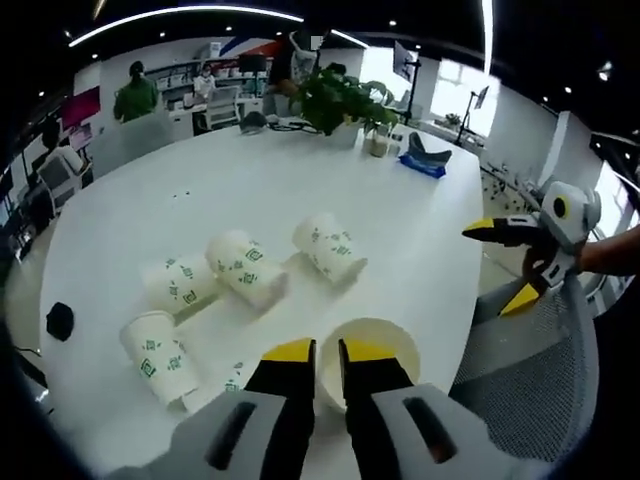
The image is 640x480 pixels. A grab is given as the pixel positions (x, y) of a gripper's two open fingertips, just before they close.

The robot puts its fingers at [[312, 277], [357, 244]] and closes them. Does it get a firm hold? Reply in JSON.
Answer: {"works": true}

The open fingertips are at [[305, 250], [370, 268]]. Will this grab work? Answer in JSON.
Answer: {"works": false, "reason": "finger_hits_object"}

